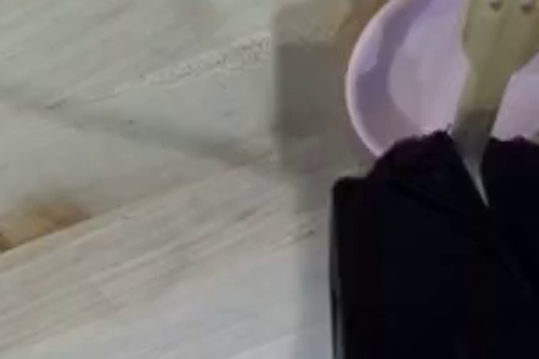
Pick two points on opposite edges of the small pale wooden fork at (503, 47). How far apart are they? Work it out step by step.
Actual span ≈ 2.3 cm
Opposite edges: (461, 37), (535, 55)
Span in pixels = √((535 − 461)² + (55 − 37)²) = 76 px
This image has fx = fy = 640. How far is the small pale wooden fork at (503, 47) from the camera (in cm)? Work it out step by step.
Depth = focal length × actual span ÷ span in pixels = 640 × 2.3 ÷ 76 = 19.4 cm
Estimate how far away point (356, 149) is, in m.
0.249
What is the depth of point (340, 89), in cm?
23.7
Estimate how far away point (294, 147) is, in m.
0.246
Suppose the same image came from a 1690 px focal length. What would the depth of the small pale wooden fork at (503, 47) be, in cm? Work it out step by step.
Depth = focal length × actual span ÷ span in pixels = 1690 × 2.3 ÷ 76 = 51.1 cm
